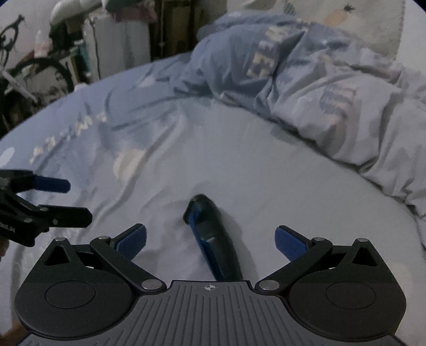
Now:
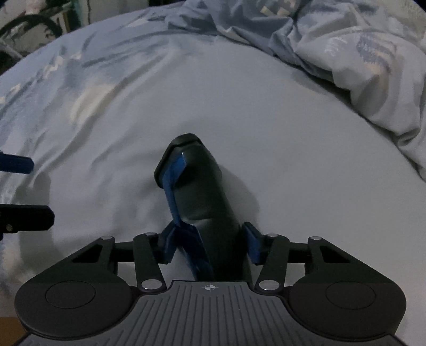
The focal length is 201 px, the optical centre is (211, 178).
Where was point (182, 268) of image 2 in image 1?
[202, 265]
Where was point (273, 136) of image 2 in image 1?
[253, 186]
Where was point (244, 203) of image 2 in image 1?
[234, 229]
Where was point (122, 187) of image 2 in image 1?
[164, 223]
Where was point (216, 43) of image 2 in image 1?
[213, 107]
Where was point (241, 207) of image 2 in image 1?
[233, 231]
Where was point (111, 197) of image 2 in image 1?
[157, 229]
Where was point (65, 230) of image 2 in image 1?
hidden
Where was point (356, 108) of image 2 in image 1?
[322, 151]
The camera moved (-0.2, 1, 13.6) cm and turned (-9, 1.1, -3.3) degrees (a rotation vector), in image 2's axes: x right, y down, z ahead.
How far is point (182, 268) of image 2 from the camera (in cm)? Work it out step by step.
Match in image 1: (202, 265)
Lens distortion: too large to triangulate
Depth ≈ 14.1 cm
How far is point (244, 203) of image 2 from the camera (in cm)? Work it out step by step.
Match in image 1: (234, 229)
Lens distortion: small
Without the rotation = (234, 229) rotated by (9, -1.1, 3.3) degrees = (228, 197)
Shift in x = 228 − 244 = -16 px
Pixels from centre = 228 − 211 = 17 px
Depth = (focal length × move right − pixels from centre × move ahead) / shift = (201 × (-0.2) − 17 × 13.6) / (-16) = (-40.2 − 231.2) / (-16) = -271.4 / (-16) = 17.0 cm
